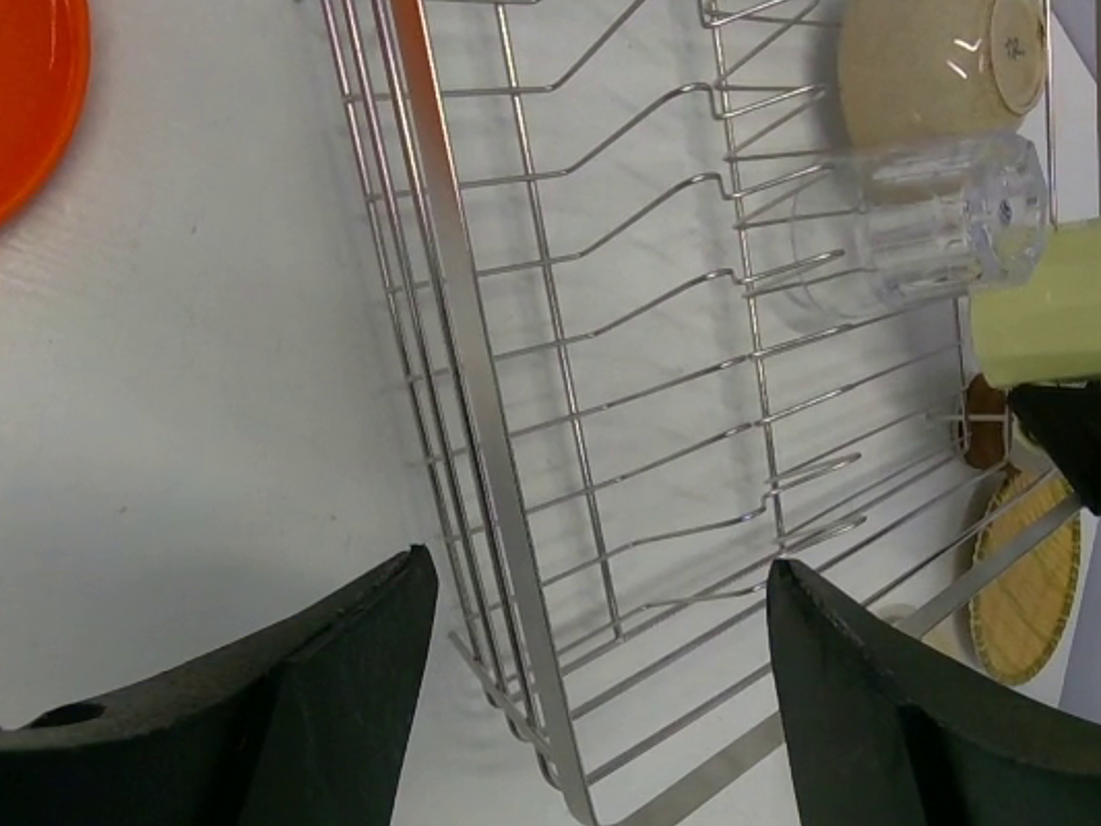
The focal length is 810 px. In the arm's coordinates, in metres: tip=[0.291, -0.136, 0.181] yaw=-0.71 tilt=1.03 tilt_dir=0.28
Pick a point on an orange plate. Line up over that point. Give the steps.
Orange plate: at (13, 79)
Where the gripper would land: (287, 495)
Error right in the image ~ -0.071 m
Error up in the image ~ 0.115 m
Image right, in the arm's axes = (cos(yaw), sin(yaw)) = (cos(-0.71), sin(-0.71)) = (0.758, -0.652)
Image up, in the arm's axes = (-sin(yaw), cos(yaw)) = (0.652, 0.758)
Move = error right * image right + error up * image up = -0.071 * (0.758, -0.652) + 0.115 * (0.652, 0.758) = (0.021, 0.133) m
Goal = tip + move = (0.291, -0.136) + (0.021, 0.133) = (0.312, -0.003) m
Length of the move = sqrt(0.021**2 + 0.133**2) = 0.135 m
Lined up to begin with (within 0.02 m)? 0.135 >= 0.02, so no
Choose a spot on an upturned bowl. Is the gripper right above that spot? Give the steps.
Upturned bowl: at (945, 48)
Where the gripper would land: (287, 495)
Error right in the image ~ 0.267 m
Error up in the image ~ 0.198 m
Image right, in the arm's axes = (cos(yaw), sin(yaw)) = (cos(-0.71), sin(-0.71)) = (0.758, -0.652)
Image up, in the arm's axes = (-sin(yaw), cos(yaw)) = (0.652, 0.758)
Move = error right * image right + error up * image up = 0.267 * (0.758, -0.652) + 0.198 * (0.652, 0.758) = (0.331, -0.024) m
Goal = tip + move = (0.291, -0.136) + (0.331, -0.024) = (0.622, -0.160) m
Length of the move = sqrt(0.331**2 + (-0.024)**2) = 0.332 m
Lined up (within 0.02 m)? 0.332 >= 0.02, so no
